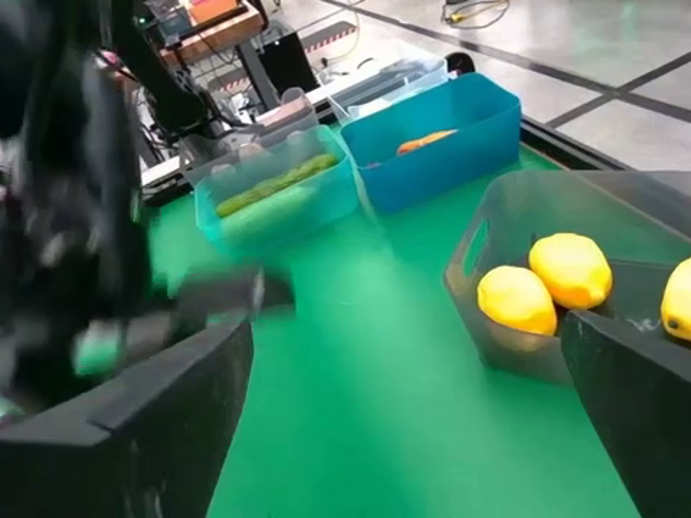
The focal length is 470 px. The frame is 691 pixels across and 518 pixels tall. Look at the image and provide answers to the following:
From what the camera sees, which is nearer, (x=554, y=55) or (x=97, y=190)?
(x=97, y=190)

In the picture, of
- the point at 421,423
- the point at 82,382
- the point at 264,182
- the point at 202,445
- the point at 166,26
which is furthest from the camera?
the point at 166,26

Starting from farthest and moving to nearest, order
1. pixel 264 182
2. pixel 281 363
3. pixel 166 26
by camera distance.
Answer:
pixel 166 26 > pixel 264 182 > pixel 281 363

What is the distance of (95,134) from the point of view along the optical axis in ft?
0.635

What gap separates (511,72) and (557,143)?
2.675 metres

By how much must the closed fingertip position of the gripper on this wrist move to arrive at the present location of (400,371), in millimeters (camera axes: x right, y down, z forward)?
(31, 71, 267)

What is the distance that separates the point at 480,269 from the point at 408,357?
0.093 metres

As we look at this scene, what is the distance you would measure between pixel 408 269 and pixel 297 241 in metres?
0.161

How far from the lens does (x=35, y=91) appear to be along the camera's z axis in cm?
16.8

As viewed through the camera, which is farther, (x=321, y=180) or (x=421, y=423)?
(x=321, y=180)

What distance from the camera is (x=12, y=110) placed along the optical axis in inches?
6.53

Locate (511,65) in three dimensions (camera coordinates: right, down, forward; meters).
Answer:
(1.056, -1.229, 2.951)

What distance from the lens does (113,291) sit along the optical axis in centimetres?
19.2

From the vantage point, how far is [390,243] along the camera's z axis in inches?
19.68

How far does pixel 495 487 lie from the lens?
286mm

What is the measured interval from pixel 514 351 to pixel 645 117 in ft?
7.596

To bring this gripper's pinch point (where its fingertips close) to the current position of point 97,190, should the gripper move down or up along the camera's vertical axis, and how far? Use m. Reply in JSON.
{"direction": "up", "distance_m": 0.047}

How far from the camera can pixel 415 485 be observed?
0.998 feet

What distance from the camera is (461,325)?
0.388 m

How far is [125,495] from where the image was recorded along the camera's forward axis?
0.208 ft

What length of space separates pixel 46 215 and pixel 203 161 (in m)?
0.571

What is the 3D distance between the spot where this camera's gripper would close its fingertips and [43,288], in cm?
14.4

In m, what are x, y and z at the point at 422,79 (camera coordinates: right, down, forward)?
(0.119, -0.275, 0.719)

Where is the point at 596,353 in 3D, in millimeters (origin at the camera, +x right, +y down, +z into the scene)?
(50, 19, 91)

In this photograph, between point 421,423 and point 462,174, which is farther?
point 462,174

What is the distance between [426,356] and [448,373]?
25mm

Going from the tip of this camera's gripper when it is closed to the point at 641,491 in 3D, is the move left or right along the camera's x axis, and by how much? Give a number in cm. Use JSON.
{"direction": "right", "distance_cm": 3.8}
